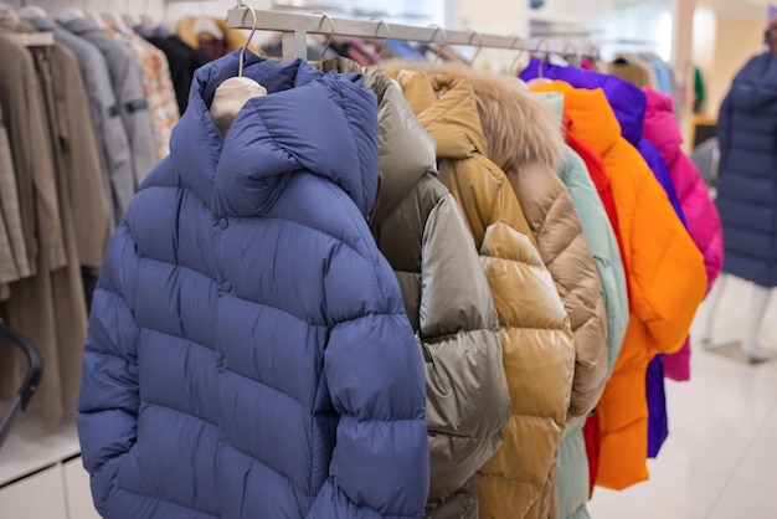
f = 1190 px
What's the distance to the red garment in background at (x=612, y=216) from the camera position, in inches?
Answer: The camera is 114.9 inches from the red garment in background at (x=612, y=216).
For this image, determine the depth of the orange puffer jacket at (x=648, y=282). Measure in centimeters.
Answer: The orange puffer jacket at (x=648, y=282) sits about 289.7 centimeters away.
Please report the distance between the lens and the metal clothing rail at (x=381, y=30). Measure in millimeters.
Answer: Looks like 2550 millimeters.
